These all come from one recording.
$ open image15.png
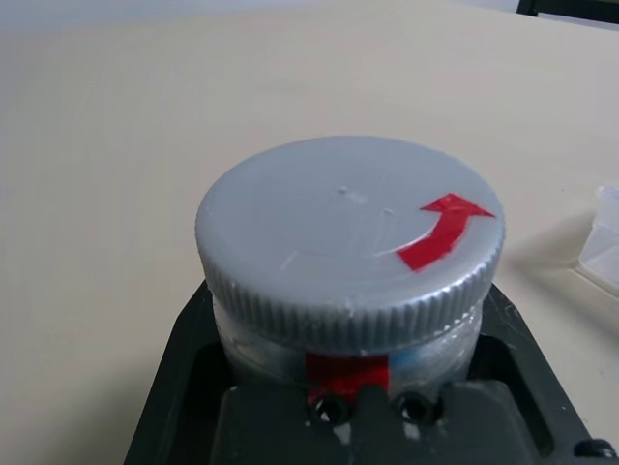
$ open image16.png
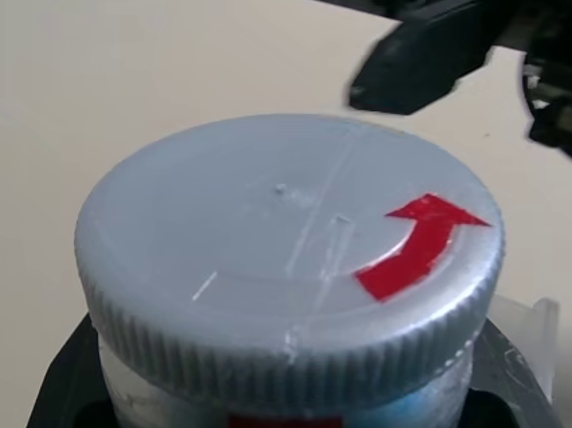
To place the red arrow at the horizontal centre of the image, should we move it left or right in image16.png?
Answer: Left.
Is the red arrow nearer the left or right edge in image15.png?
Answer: Right.
